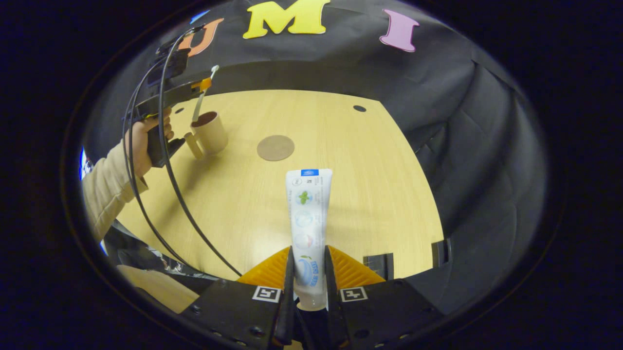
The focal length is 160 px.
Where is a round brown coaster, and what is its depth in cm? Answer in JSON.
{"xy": [275, 147], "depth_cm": 37.4}
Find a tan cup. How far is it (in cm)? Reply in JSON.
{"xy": [209, 131], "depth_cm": 27.9}
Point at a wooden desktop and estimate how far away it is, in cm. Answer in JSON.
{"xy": [233, 194], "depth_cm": 29.2}
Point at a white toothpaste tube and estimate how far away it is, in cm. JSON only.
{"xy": [307, 218], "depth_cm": 12.0}
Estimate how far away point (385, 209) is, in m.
0.311
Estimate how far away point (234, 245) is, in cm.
23.6
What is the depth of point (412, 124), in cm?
67.2
